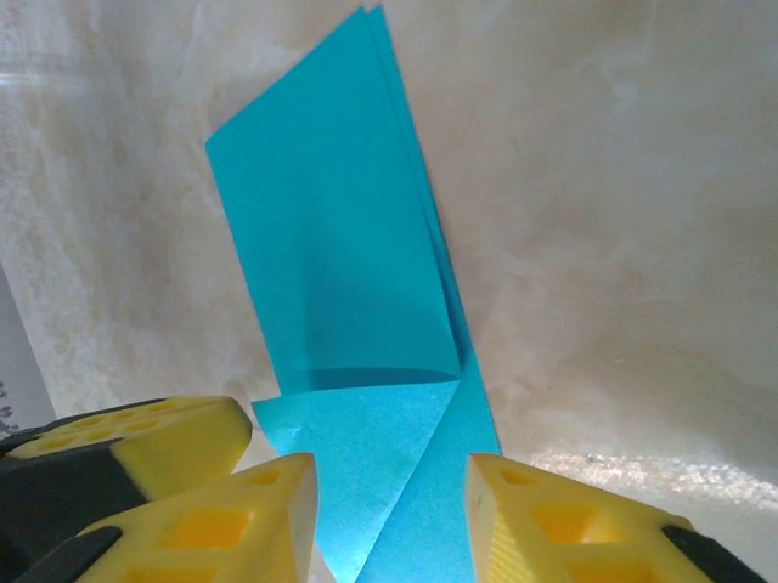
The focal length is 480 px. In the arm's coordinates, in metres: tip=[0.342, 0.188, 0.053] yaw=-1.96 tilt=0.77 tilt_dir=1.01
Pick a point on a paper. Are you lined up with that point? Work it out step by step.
Paper: at (320, 173)
Where the gripper would land if lowered vertically: (507, 393)
Gap right in the image ≈ -0.070 m
Gap up in the image ≈ 0.051 m
Image right, in the arm's axes = (cos(yaw), sin(yaw)) = (cos(-1.96), sin(-1.96)) = (-0.379, -0.925)
Image up, in the arm's axes = (-sin(yaw), cos(yaw)) = (0.925, -0.379)
Move = gap right × image right + gap up × image up = -0.070 × (-0.379, -0.925) + 0.051 × (0.925, -0.379) = (0.074, 0.045) m
Target = tip + move = (0.342, 0.188) + (0.074, 0.045) = (0.416, 0.233) m
Length of the move = √(0.074² + 0.045²) = 0.087 m
Lined up (within 0.02 m)? 0.087 ≥ 0.02, so no
